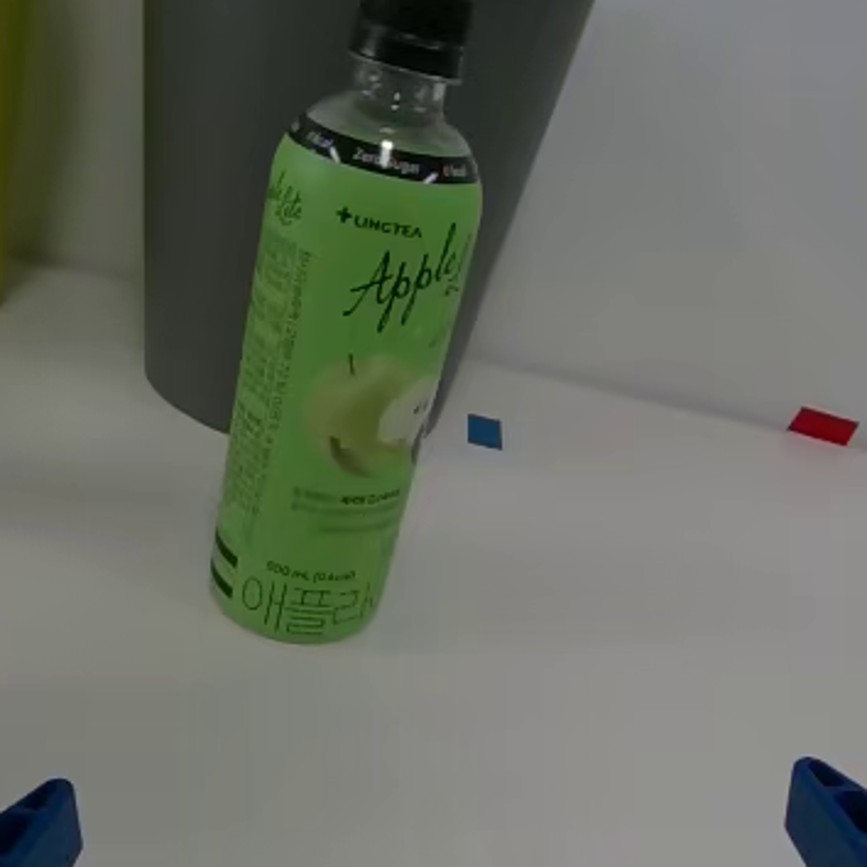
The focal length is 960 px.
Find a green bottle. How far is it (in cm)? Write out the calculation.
Position in the image: (366, 241)
Edges: (252, 291), (452, 327)
Apparent size = sqrt((452 - 252)^2 + (327 - 291)^2) = 203 px
True size ≈ 6.0 cm
Distance from the camera = focal length * true size / apparent size = 960 * 6.0 / 203 = 28.4 cm
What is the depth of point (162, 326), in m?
0.45
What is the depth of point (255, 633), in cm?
33.4
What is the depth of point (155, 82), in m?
0.40
